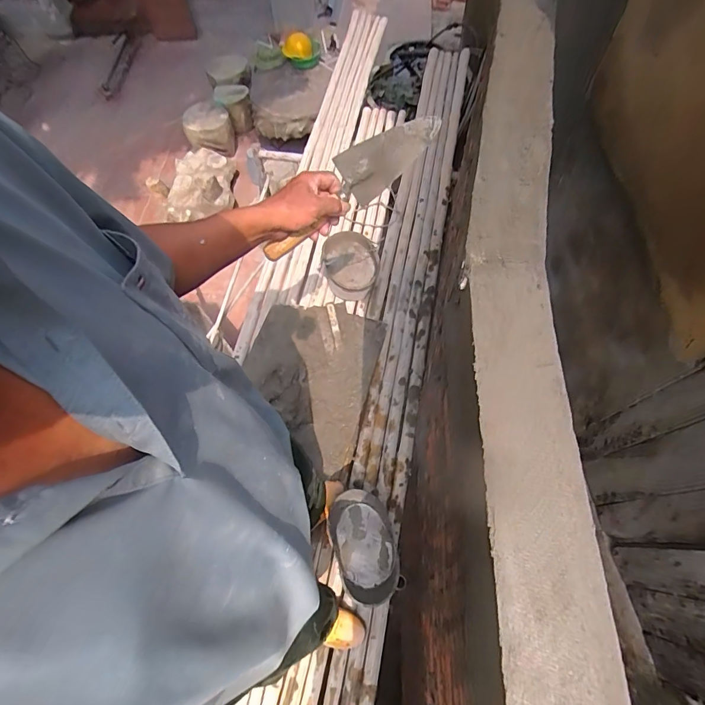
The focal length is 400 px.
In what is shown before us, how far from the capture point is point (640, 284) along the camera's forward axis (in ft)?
4.119

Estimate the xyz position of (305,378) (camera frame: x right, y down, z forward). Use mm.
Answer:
(-179, 101, 1547)

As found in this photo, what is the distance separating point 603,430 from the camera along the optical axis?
4.868 ft

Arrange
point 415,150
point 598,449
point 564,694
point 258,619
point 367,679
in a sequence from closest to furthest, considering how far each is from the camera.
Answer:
point 258,619, point 564,694, point 415,150, point 367,679, point 598,449

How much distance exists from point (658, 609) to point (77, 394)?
69.37 inches

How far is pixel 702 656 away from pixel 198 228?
5.560 ft

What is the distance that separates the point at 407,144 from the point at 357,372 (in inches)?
41.29

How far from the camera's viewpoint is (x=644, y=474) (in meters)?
1.295

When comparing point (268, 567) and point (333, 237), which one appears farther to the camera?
point (333, 237)

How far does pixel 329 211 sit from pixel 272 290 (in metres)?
1.274

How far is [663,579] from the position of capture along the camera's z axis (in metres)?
1.245

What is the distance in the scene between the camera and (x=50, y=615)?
0.536ft

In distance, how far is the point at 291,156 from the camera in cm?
235.7

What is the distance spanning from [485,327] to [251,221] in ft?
1.121

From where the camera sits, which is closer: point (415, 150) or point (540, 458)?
point (540, 458)

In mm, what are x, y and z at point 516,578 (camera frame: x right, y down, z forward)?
(171, 235, 418)

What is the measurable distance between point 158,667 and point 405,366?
1409mm

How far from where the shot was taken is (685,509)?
1.139m

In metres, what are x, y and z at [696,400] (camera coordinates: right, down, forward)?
(0.906, 0.127, 1.058)

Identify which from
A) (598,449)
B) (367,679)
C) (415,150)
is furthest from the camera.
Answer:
(598,449)

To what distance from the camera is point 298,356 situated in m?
1.597

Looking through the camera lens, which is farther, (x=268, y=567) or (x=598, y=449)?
(x=598, y=449)

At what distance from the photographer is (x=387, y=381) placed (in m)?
1.571
